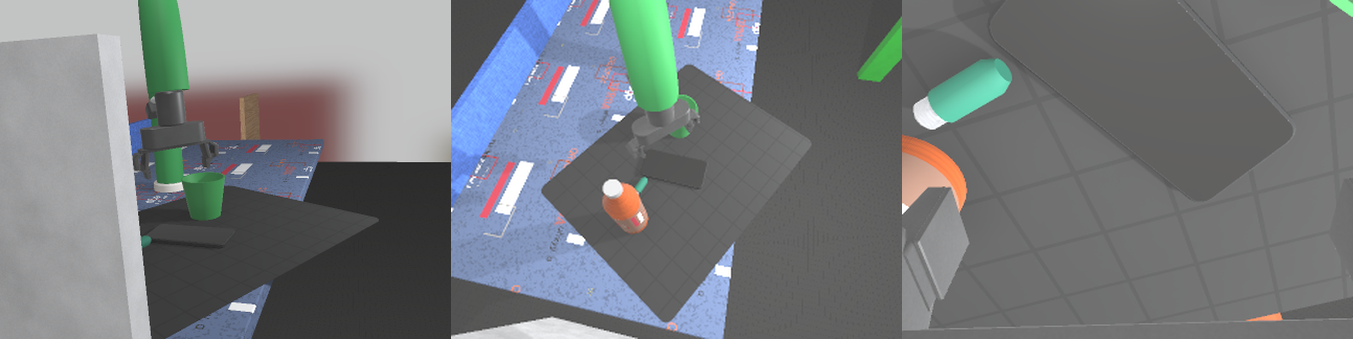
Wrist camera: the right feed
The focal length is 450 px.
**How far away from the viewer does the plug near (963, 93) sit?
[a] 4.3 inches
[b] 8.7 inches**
[b]

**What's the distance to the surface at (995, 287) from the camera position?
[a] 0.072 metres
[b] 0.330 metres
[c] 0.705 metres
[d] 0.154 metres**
[b]

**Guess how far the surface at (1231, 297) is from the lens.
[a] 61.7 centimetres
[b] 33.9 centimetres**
[b]

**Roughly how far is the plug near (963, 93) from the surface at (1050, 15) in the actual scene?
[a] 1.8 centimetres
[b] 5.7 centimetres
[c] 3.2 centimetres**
[b]

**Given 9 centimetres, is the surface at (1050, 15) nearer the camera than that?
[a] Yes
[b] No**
[b]

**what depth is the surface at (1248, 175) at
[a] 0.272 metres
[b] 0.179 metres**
[a]

